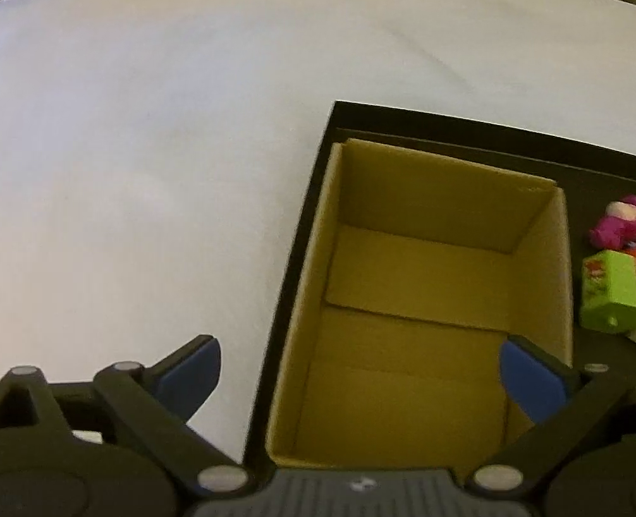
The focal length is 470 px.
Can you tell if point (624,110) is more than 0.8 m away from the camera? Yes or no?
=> no
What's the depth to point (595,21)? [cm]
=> 53.7 cm
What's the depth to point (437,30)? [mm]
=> 522 mm
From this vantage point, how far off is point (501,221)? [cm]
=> 32.0 cm
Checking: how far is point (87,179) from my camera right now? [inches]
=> 16.4 in
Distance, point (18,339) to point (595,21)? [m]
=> 0.802 m
